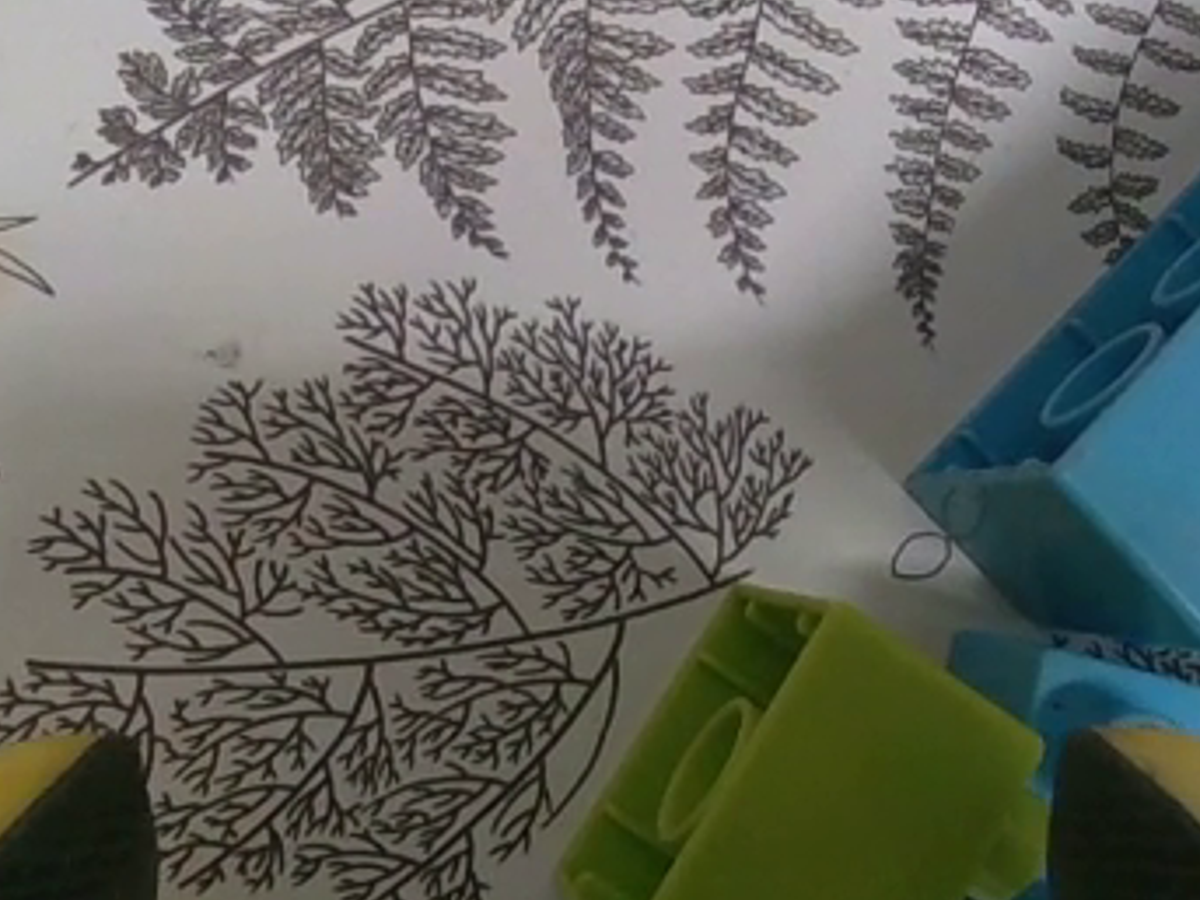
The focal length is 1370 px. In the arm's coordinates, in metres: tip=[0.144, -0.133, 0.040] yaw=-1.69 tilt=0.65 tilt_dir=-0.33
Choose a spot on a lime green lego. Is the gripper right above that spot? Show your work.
Lime green lego: at (792, 856)
Spot straight below the gripper: (546, 735)
Error right in the picture ~ 0.014 m
Error up in the picture ~ -0.004 m
Picture right, in the arm's axes = (cos(yaw), sin(yaw)) = (cos(-1.69), sin(-1.69)) = (-0.119, -0.993)
Picture up, in the arm's axes = (-sin(yaw), cos(yaw)) = (0.993, -0.119)
Move = error right * picture right + error up * picture up = 0.014 * (-0.119, -0.993) + (-0.004) * (0.993, -0.119) = (-0.006, -0.013) m
Goal = tip + move = (0.144, -0.133) + (-0.006, -0.013) = (0.138, -0.146) m
Distance to move = sqrt((-0.006)**2 + (-0.013)**2) = 0.014 m
Lined up (within 0.02 m)? 0.014 < 0.02, so yes
